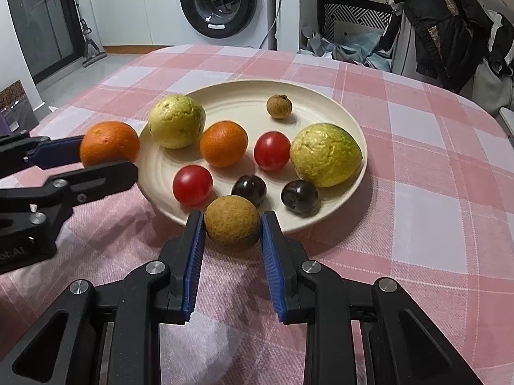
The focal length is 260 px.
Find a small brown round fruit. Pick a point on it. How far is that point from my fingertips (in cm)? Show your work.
Where the fingertips would meet: pixel (233, 227), depth ≈ 12.9 cm
Small brown round fruit: pixel (278, 105), depth ≈ 25.2 cm
Forward = object depth − fingertip depth = 25.2 − 12.9 = 12.3 cm
Right of the fingertips ≈ 4.6 cm
Down from the fingertips ≈ -8.9 cm
Distance = √(forward² + right² + down²) = √(12.3² + 4.6² + (-8.9)²) = 15.9 cm
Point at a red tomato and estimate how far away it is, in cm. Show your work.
Position in the image: (193, 182)
Opposite edges: (172, 185), (212, 185)
Size in pixels = 212 − 172 = 40 px
True size ≈ 2.9 cm
Depth = focal length × true size / size in pixels = 260 × 2.9 / 40 = 18.9 cm
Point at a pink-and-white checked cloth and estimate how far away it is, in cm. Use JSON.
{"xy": [442, 215], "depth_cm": 15.8}
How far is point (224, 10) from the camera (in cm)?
135.3
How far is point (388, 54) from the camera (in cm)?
134.5
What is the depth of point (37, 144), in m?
0.13
